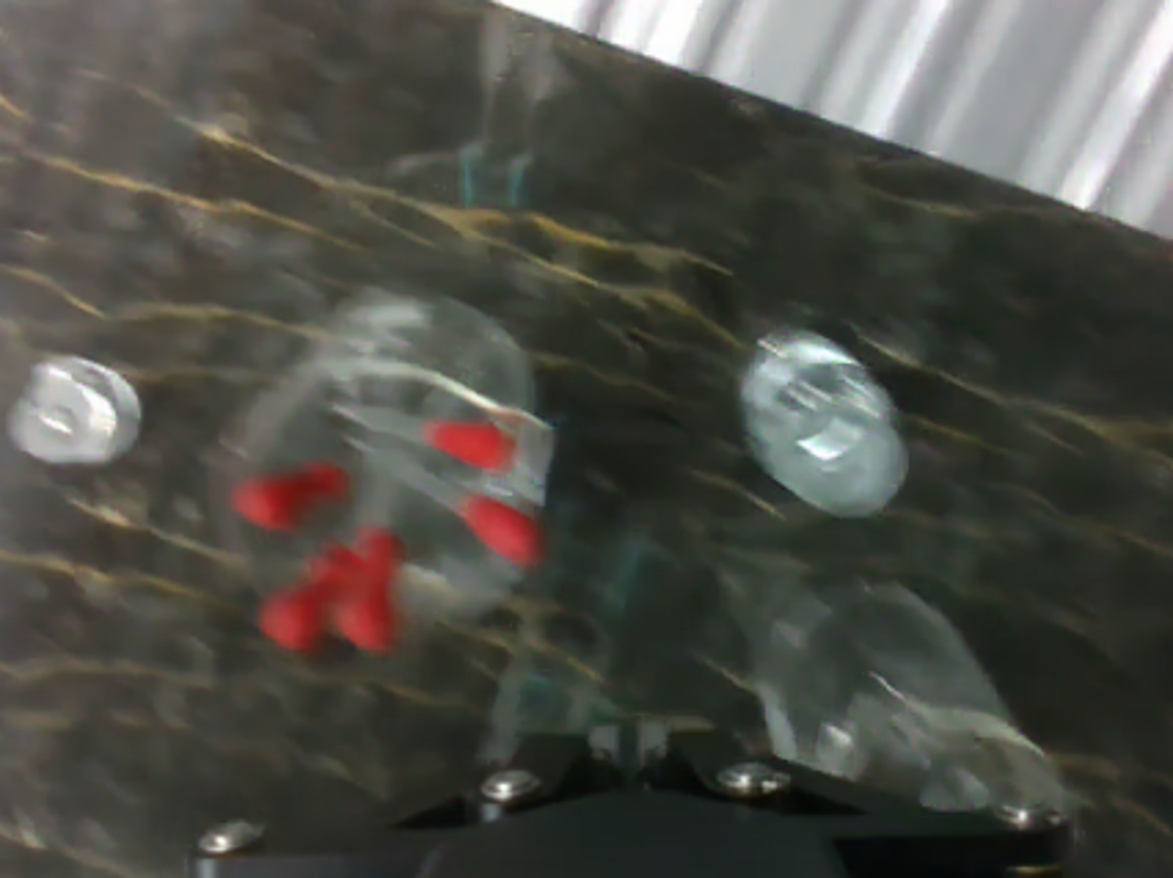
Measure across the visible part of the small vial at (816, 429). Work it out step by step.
Physical size ≈ 5.3 cm
Edges: (772, 474), (869, 377)
Apparent size = √((869 - 772)² + (474 - 377)²) = 137 px
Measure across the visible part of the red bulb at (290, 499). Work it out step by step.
Physical size ≈ 4.3 cm
Edges: (239, 513), (348, 484)
Apparent size = √((348 - 239)² + (513 - 484)²) = 113 px
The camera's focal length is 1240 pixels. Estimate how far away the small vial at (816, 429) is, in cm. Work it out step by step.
Depth = focal length · physical size / apparent size = 1240 · 5.3 / 137 = 48.0 cm
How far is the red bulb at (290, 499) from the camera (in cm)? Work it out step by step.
Depth = focal length · physical size / apparent size = 1240 · 4.3 / 113 = 47.2 cm
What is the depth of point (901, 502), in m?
0.49
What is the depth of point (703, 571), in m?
0.50
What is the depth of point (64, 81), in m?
0.42
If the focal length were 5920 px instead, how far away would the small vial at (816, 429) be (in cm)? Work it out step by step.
Depth = focal length · physical size / apparent size = 5920 · 5.3 / 137 = 229.0 cm
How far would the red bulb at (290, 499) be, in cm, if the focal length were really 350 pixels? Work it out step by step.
Depth = focal length · physical size / apparent size = 350 · 4.3 / 113 = 13.3 cm
